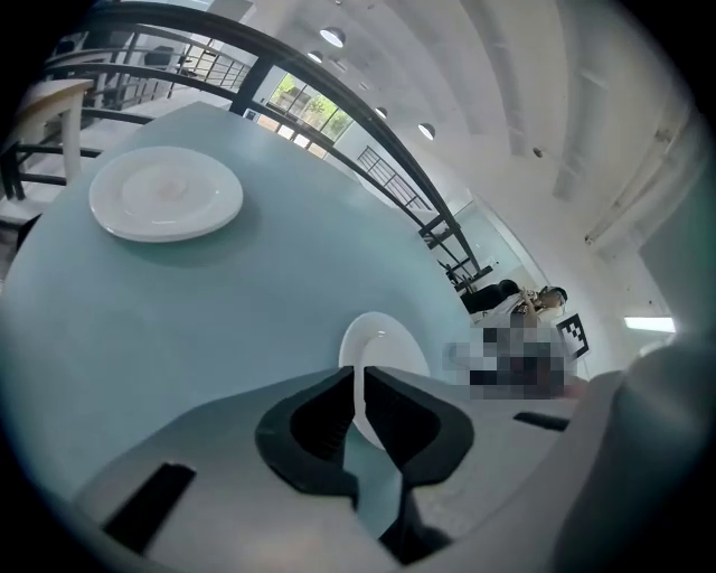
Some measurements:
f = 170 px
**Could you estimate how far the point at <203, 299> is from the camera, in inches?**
3.8 inches

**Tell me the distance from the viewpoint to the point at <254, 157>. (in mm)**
235 millimetres

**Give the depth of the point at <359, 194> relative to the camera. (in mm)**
558 millimetres

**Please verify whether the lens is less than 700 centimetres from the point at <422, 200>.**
yes

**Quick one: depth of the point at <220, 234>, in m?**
0.131 metres

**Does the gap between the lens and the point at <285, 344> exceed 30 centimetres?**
no

